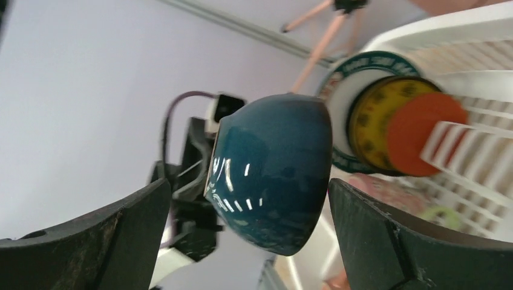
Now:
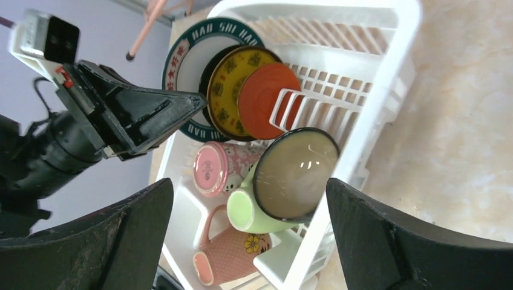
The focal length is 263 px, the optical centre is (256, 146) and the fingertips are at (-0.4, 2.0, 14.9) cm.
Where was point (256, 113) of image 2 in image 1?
[404, 147]
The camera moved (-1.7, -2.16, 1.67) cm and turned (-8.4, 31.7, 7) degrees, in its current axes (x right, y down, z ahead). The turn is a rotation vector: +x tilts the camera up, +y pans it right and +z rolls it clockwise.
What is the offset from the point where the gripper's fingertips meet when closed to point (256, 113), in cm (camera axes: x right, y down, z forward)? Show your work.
Match in image 1: (404, 147)
Lens distortion: small, but there's too little parallax to triangulate reliably
Depth by eye ≈ 40.8 cm
Right of the camera = (x - centre x) × depth / focal length = (256 - 256) × 40.8 / 263 = 0.0 cm
Down from the camera = (y - centre y) × depth / focal length = (113 - 146) × 40.8 / 263 = -5.1 cm
Offset = (right, down, depth) - fingertips = (0.0, -5.1, 40.8) - (-0.4, 2.0, 14.9) = (0.4, -7.1, 25.9) cm
Would the fingertips close on that exact spot? no
